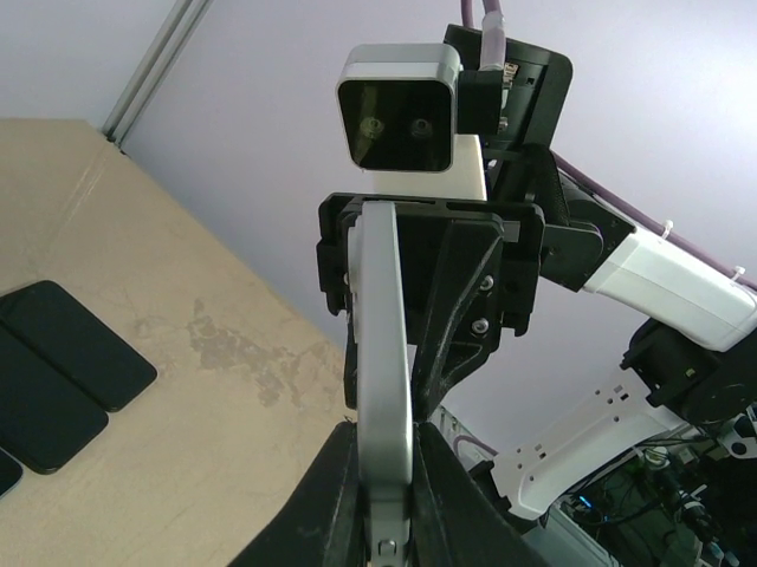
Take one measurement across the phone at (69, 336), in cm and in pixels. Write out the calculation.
True size ~ 14.6 cm
Endpoints: (14, 292), (138, 393)
Apparent size = sqrt((138 - 14)**2 + (393 - 292)**2) = 160 px
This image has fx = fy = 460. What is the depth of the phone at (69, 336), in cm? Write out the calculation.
Distance = focal length * true size / apparent size = 460 * 14.6 / 160 = 42.0 cm
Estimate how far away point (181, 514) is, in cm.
39.8
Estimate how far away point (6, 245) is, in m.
0.465
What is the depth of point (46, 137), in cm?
62.9
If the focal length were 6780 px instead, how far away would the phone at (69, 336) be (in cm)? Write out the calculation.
Distance = focal length * true size / apparent size = 6780 * 14.6 / 160 = 618.7 cm
